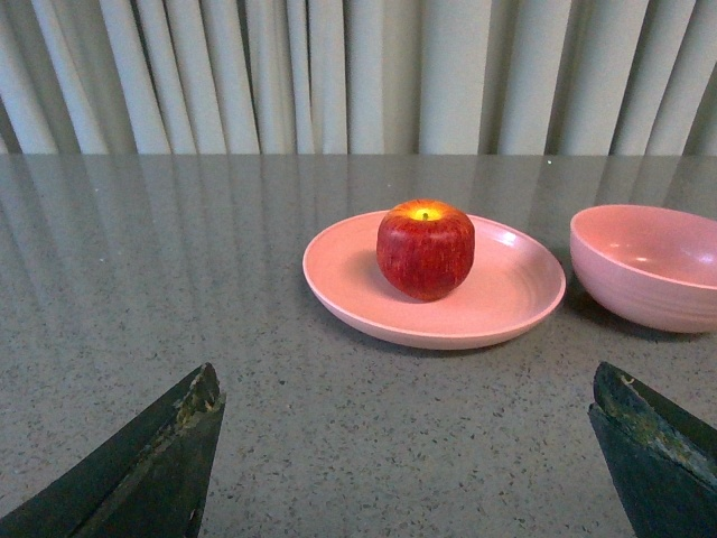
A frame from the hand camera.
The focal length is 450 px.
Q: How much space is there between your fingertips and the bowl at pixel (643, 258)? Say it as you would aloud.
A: thirty-six centimetres
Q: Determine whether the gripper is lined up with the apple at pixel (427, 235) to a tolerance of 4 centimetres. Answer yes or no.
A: no
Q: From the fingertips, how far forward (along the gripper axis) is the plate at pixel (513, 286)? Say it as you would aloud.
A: twenty-two centimetres
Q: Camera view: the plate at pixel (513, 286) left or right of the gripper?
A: right
